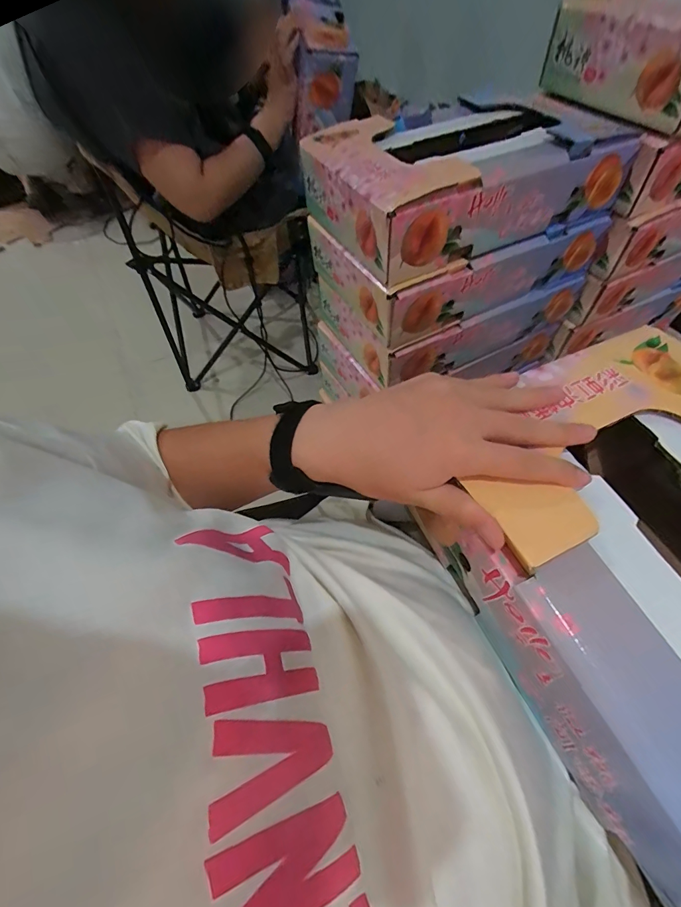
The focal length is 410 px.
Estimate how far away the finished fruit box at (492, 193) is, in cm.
59.7
